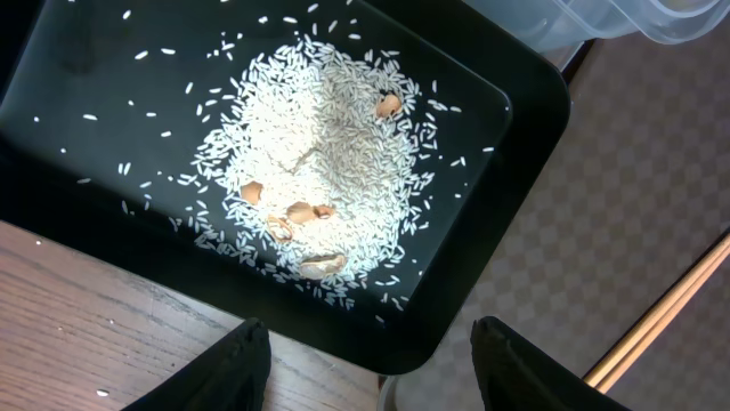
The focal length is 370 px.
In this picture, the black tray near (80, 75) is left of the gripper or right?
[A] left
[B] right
A
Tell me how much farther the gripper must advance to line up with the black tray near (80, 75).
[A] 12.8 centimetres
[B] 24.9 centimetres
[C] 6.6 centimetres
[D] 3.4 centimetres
A
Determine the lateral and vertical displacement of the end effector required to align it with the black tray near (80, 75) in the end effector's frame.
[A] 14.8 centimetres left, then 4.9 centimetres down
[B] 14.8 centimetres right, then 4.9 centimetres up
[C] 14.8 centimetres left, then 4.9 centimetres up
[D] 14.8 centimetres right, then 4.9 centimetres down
C
